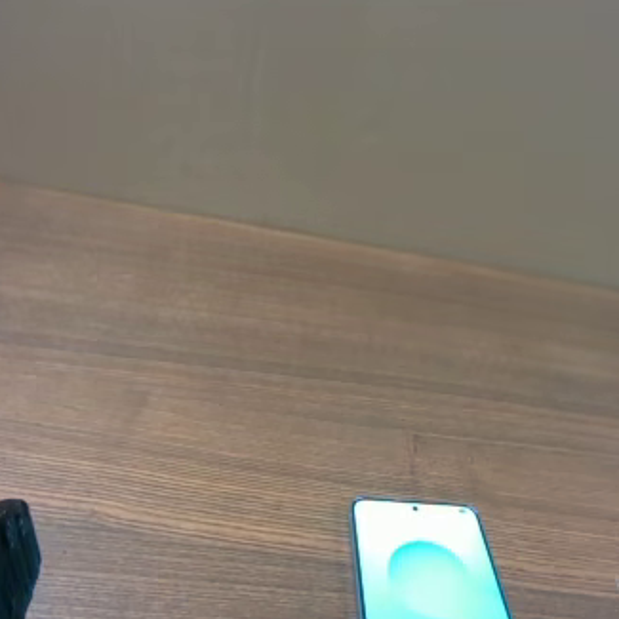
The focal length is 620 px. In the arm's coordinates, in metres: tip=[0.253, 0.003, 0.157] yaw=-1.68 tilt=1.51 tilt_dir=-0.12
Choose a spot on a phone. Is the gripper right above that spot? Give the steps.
Phone: at (431, 600)
Spot straight below the gripper: below the picture
Gap right in the picture ≈ 0.075 m
Gap up in the picture ≈ 0.116 m
Picture right, in the arm's axes = (cos(yaw), sin(yaw)) = (cos(-1.68), sin(-1.68)) = (-0.109, -0.994)
Picture up, in the arm's axes = (-sin(yaw), cos(yaw)) = (0.994, -0.109)
Move = gap right × picture right + gap up × picture up = 0.075 × (-0.109, -0.994) + 0.116 × (0.994, -0.109) = (0.107, -0.087) m
Target = tip + move = (0.253, 0.003) + (0.107, -0.087) = (0.360, -0.084) m
Distance to move = √(0.107² + (-0.087)²) = 0.138 m
Lined up (within 0.02 m)? 0.138 ≥ 0.02, so no
